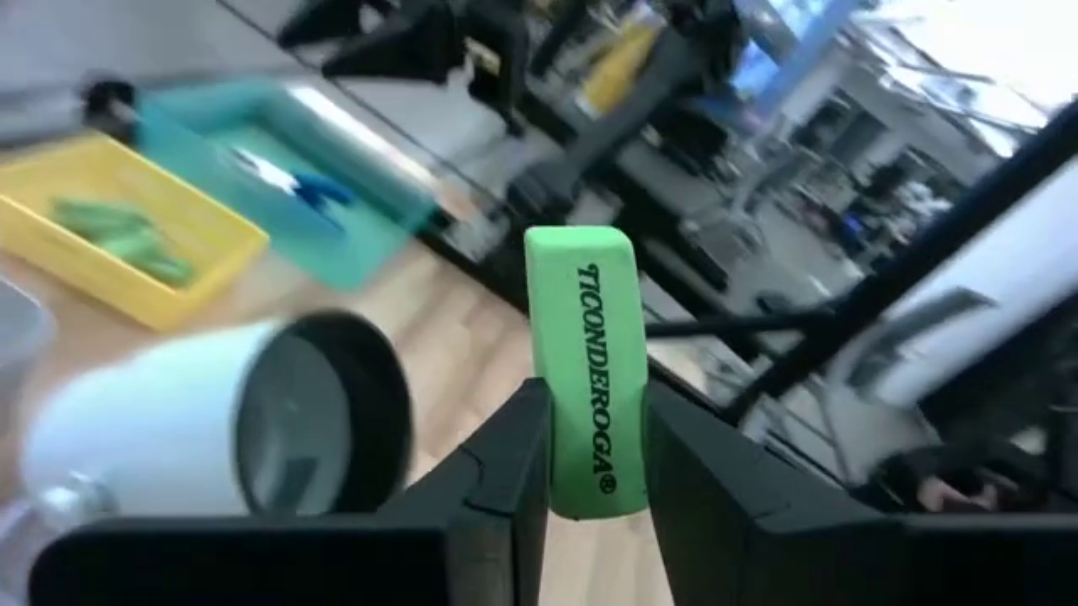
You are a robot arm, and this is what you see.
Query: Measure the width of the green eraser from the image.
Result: 0.021 m
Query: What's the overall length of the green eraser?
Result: 0.056 m
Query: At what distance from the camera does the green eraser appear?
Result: 0.103 m
